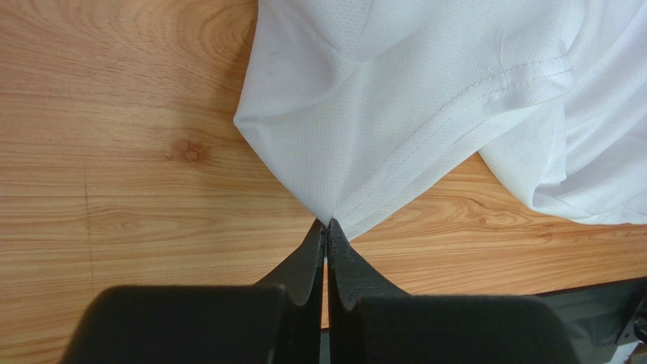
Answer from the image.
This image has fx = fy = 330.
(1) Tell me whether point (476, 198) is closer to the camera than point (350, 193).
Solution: no
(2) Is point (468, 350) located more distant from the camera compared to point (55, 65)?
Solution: no
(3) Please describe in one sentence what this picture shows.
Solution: A piece of white fabric lies loosely folded on a brown wood-grain surface, with the dark jaws of a gripper meeting at its lower corner.
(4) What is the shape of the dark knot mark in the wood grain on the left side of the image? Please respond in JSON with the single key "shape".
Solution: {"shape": "roughly round"}
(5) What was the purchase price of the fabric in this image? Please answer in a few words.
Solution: The photo cannot show that.
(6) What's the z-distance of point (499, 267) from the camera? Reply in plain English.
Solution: Its depth is about 245 millimeters.
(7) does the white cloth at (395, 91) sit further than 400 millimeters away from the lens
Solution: no
